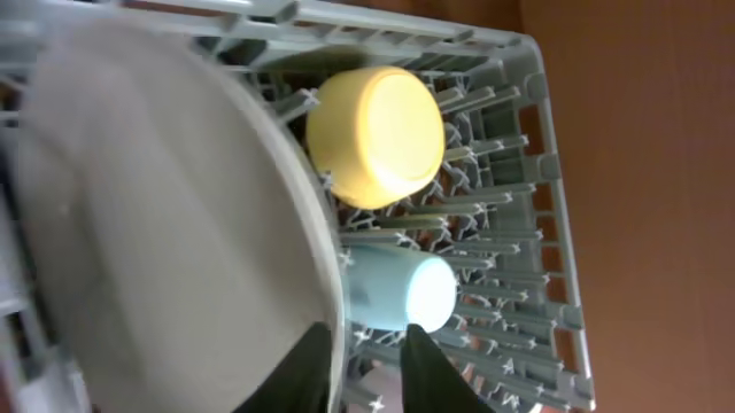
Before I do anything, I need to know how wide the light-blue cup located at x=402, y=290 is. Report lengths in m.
0.083 metres wide.
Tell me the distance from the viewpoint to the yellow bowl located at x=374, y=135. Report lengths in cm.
It's about 26.2 centimetres away.
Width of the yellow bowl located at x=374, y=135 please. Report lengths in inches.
Close to 4.4 inches.
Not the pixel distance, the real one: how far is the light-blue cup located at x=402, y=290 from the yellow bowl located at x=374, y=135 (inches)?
Around 4.4 inches, point to point.
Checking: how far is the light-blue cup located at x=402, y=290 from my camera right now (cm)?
Estimated at 26.2 centimetres.
